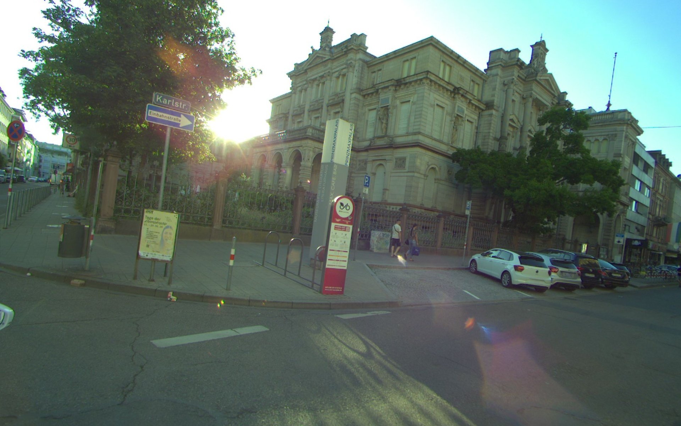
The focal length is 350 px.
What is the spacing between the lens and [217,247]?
12.0 meters

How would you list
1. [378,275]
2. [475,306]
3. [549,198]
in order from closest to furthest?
1. [475,306]
2. [378,275]
3. [549,198]

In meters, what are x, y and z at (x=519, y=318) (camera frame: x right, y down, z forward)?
(4.28, 2.23, 8.44)

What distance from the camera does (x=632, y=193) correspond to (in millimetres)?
47102

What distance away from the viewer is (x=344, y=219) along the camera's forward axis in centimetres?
750

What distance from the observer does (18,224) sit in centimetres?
1172

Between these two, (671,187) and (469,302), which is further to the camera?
(671,187)

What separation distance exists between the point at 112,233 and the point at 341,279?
25.6 ft

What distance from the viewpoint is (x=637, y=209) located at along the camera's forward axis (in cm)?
5037

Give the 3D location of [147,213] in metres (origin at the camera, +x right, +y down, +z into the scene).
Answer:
(-6.47, -0.28, 11.63)

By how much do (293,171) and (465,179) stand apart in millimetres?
16211

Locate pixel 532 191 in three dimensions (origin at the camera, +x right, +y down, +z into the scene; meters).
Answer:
(13.05, -2.07, 23.91)

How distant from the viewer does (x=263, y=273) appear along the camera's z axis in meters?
8.91

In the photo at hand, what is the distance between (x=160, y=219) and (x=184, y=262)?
384 centimetres

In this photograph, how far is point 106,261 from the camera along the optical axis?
774cm

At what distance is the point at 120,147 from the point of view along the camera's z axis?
40.2 ft

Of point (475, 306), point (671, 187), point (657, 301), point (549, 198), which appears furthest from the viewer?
point (671, 187)

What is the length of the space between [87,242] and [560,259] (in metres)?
17.1

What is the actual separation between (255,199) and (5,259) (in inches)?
845

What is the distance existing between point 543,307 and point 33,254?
43.9 feet

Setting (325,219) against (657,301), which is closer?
(325,219)

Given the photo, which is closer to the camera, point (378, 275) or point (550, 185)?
point (378, 275)

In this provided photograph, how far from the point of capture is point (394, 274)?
1306 centimetres
